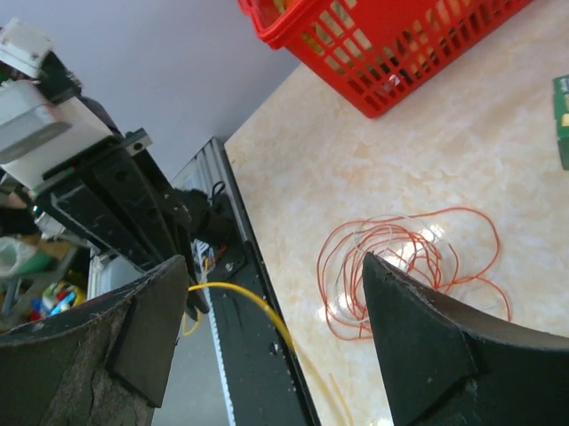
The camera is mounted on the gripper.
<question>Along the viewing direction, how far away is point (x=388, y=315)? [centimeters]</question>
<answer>Close to 11.5 centimeters.</answer>
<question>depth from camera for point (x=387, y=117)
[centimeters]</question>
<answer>That's 54.8 centimeters.</answer>
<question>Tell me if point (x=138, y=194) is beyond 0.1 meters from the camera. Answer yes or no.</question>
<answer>Yes</answer>
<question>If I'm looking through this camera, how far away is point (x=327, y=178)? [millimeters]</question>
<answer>Around 582 millimeters.</answer>
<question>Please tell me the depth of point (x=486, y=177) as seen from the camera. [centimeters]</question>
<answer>Estimated at 41.3 centimeters.</answer>
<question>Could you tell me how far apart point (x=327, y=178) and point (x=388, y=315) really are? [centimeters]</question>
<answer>It comes to 47.9 centimeters.</answer>
